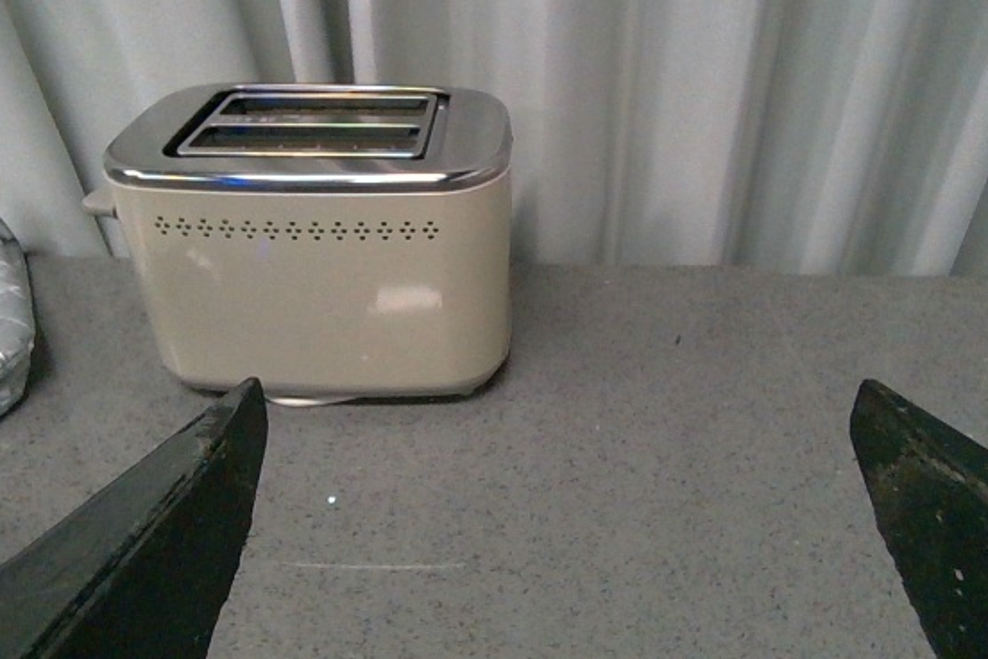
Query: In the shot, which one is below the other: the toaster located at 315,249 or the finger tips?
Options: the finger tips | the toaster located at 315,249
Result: the finger tips
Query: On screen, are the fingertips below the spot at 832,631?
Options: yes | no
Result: no
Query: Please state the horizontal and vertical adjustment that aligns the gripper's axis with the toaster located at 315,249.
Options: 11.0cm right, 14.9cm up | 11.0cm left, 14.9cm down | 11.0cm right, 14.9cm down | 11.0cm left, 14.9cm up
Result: 11.0cm left, 14.9cm down
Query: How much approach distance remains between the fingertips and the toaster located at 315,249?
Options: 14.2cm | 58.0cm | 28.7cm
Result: 28.7cm
